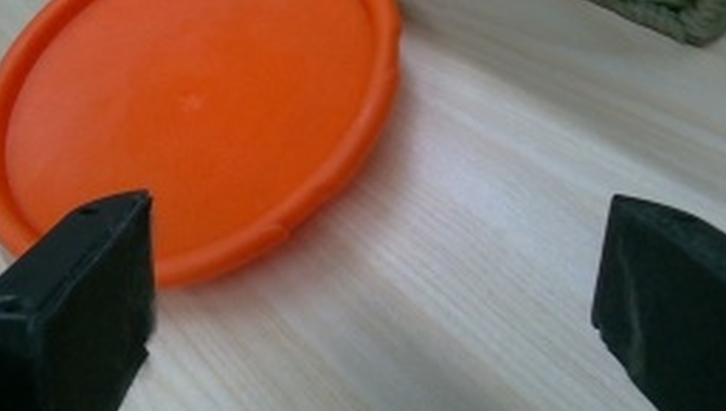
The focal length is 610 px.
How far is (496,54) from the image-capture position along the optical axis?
0.202 meters

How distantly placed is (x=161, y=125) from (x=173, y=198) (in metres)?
0.032

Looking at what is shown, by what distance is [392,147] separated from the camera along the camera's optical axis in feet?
0.632

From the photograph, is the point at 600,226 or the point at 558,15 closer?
the point at 600,226

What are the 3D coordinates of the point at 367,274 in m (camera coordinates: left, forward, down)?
(-0.001, 0.174, 0.019)

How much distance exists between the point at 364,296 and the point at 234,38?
109 mm

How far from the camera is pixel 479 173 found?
0.601 feet

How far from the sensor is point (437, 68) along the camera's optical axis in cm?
20.4

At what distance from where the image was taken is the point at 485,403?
6.04 inches

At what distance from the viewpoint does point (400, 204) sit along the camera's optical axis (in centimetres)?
18.3

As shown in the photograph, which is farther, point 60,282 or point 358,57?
point 358,57

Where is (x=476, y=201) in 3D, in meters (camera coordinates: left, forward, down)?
(-0.032, 0.179, -0.001)

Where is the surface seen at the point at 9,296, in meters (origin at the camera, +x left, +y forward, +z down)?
(0.039, 0.065, 0.010)

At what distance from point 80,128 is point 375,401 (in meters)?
0.139

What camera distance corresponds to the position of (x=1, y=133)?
0.675 feet

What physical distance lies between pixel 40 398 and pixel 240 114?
150mm

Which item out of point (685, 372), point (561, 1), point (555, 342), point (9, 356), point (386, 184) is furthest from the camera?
point (561, 1)

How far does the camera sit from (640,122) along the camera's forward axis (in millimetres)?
181

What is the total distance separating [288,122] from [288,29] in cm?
3.9

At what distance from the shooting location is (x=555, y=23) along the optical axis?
203 mm

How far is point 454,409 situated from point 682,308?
83 mm

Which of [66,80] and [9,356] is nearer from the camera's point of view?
[9,356]

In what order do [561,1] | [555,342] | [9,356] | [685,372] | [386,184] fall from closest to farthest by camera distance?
[9,356]
[685,372]
[555,342]
[386,184]
[561,1]
